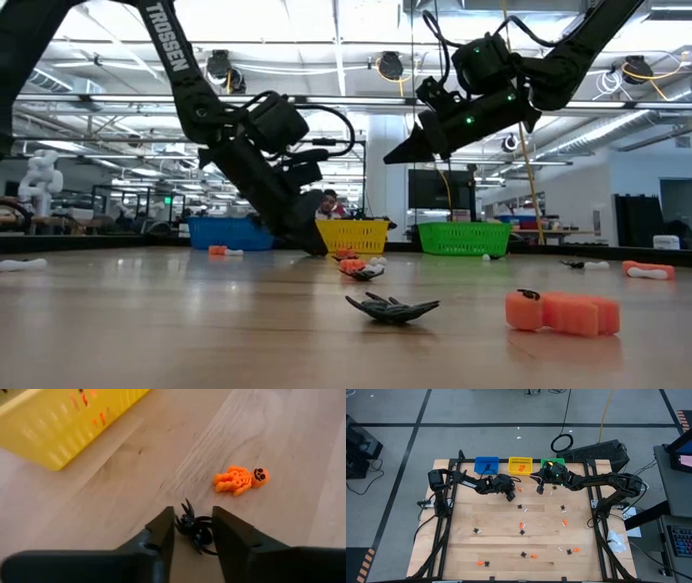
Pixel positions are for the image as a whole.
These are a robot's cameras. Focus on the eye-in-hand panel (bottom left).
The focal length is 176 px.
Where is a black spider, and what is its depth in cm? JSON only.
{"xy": [196, 532], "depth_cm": 8.8}
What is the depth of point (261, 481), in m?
0.092
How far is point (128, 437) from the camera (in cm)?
10.7
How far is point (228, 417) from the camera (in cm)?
11.2
